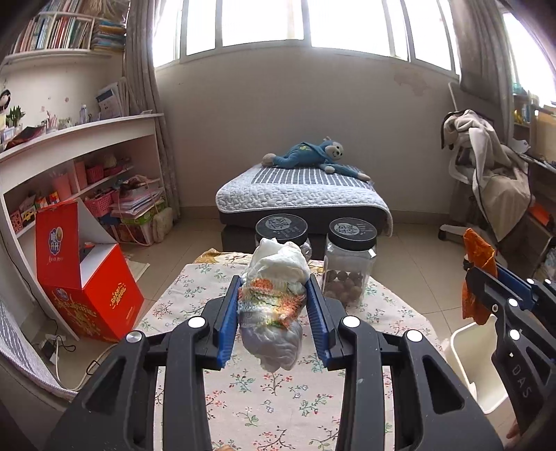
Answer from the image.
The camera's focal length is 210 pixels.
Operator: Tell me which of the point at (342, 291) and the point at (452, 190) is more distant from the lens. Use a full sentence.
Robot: Of the two, the point at (342, 291) and the point at (452, 190), the farther is the point at (452, 190).
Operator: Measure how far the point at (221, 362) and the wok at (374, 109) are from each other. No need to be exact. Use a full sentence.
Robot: This image doesn't seem to have a wok in it.
